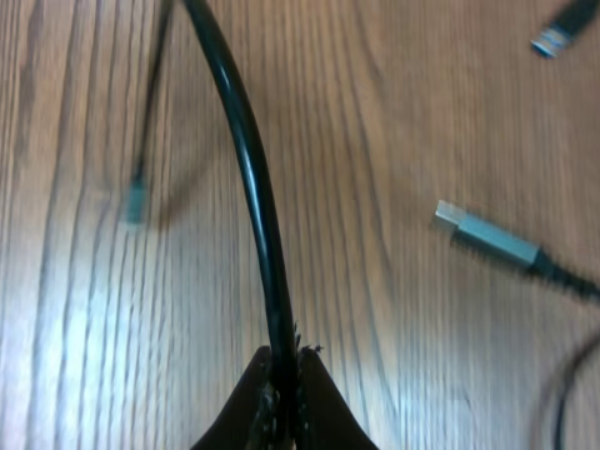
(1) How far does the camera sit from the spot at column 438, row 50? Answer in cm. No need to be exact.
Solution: 23 centimetres.
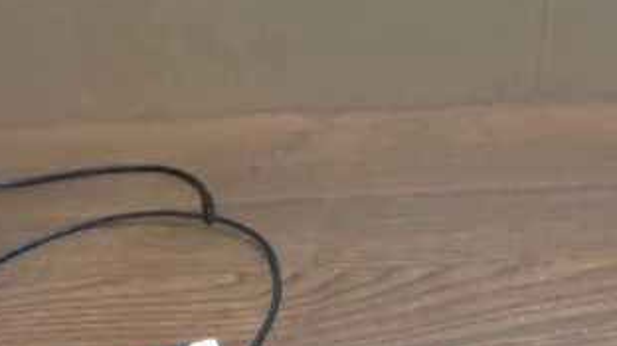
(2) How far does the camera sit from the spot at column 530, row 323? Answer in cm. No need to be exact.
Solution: 34 centimetres.
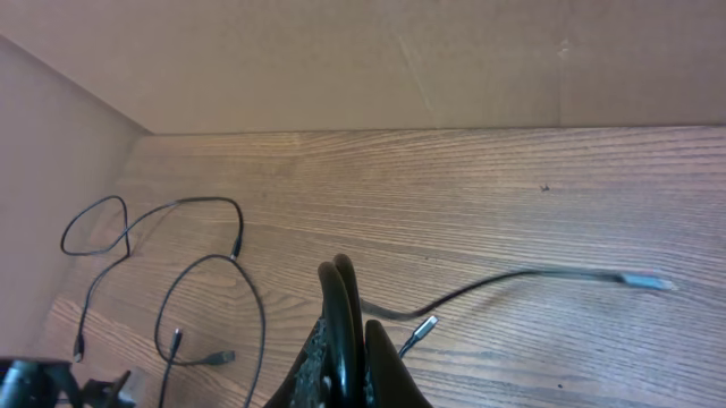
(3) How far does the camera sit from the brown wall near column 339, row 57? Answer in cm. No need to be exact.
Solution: 42 centimetres.
